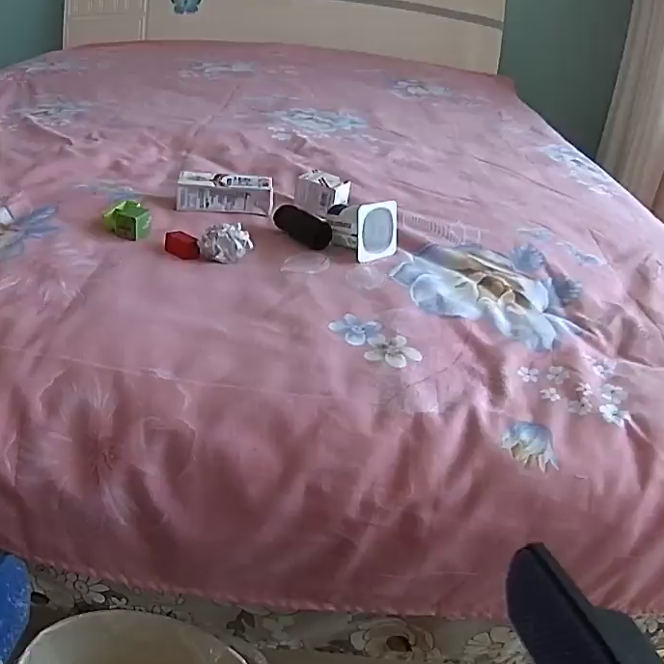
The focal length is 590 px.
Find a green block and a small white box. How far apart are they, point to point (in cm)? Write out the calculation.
Green block: at (125, 219), depth: about 64.7 cm
Small white box: at (201, 193), depth: about 70.1 cm
Difference across the image: about 9.3 cm
Depth difference = 70.1 - 64.7 = 5.4 cm
Distance = sqrt(difference across the image^2 + depth difference^2) = sqrt(9.3^2 + 5.4^2) = 10.8 cm
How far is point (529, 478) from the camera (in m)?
0.41
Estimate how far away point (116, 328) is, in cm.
49.5
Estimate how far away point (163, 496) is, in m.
0.44
